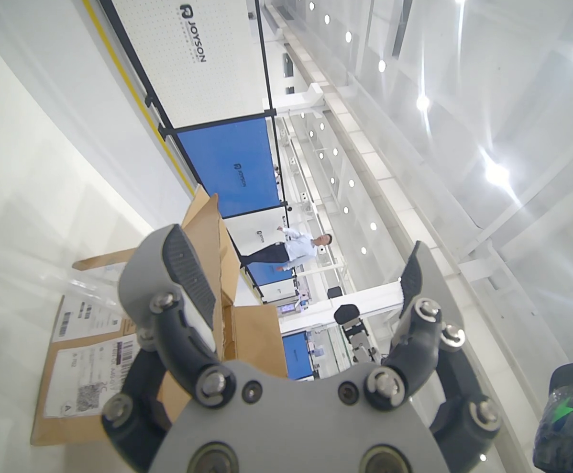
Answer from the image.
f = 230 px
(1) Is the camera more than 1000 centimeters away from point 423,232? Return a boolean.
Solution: false
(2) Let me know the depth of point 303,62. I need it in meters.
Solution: 7.690 meters
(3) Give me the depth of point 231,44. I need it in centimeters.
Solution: 183.1 centimeters
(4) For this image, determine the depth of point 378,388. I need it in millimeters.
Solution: 57 millimeters
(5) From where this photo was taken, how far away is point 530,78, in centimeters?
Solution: 273.8 centimeters
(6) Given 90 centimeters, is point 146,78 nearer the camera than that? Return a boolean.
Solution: false
